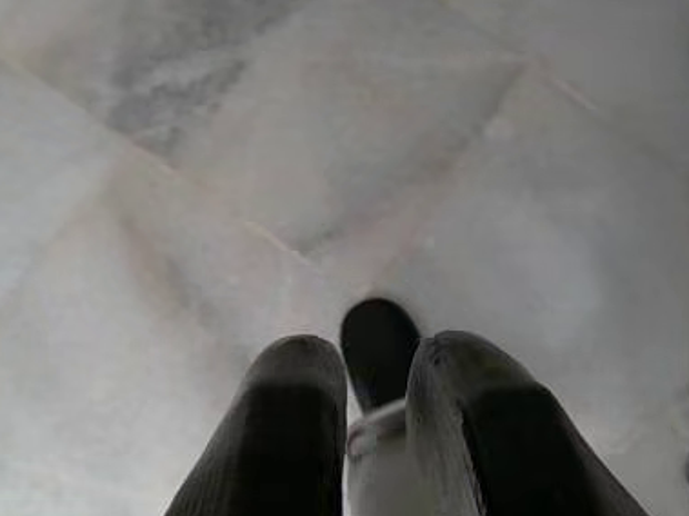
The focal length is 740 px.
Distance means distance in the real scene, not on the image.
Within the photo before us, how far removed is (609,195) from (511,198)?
8.2 cm

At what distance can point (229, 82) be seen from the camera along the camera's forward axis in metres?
0.671

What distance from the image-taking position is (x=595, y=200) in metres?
0.639

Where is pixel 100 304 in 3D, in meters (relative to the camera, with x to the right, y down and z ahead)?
(-0.228, 0.043, 0.680)

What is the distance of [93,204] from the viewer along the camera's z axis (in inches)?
26.86

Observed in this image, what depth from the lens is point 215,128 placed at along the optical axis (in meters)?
0.672

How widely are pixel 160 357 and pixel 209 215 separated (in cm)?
13.9

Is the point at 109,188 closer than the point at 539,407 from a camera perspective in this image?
No

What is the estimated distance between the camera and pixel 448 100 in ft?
2.138

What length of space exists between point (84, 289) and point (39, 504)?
213 millimetres

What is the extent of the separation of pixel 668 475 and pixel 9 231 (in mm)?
637

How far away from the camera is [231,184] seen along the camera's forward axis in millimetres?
670

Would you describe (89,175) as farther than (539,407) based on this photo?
Yes

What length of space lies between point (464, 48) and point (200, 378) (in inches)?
14.81

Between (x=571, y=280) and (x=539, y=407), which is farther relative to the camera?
(x=571, y=280)

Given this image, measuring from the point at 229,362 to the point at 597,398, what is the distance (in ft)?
1.072

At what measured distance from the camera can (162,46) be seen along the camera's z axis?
0.677 meters

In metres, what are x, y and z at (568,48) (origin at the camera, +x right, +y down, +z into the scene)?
(0.190, -0.178, 0.642)

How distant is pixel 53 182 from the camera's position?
686mm

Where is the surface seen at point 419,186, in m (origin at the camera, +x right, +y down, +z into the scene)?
(0.065, -0.062, 0.653)

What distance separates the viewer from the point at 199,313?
2.201 ft
